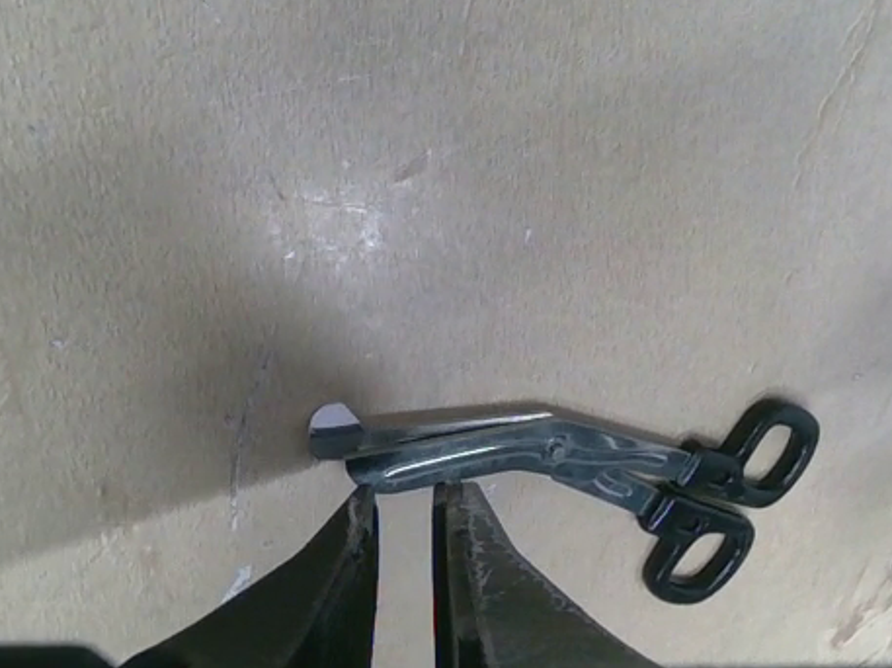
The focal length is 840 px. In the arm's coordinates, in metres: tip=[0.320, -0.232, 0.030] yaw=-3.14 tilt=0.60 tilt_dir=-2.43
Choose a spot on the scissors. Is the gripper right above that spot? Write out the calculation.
Scissors: pixel (543, 450)
Where the gripper would land: (379, 449)
Error right in the image ≈ 0.037 m
Error up in the image ≈ -0.010 m
Image right, in the arm's axes = (cos(yaw), sin(yaw)) = (cos(-3.14), sin(-3.14)) = (-1.000, -0.002)
Image up, in the arm's axes = (-sin(yaw), cos(yaw)) = (0.002, -1.000)
Move = error right × image right + error up × image up = 0.037 × (-1.000, -0.002) + (-0.010) × (0.002, -1.000) = (-0.037, 0.010) m
Target = tip + move = (0.320, -0.232) + (-0.037, 0.010) = (0.283, -0.222) m
Distance to move = √((-0.037)² + 0.010²) = 0.038 m
Lined up (within 0.02 m)? 0.038 ≥ 0.02, so no
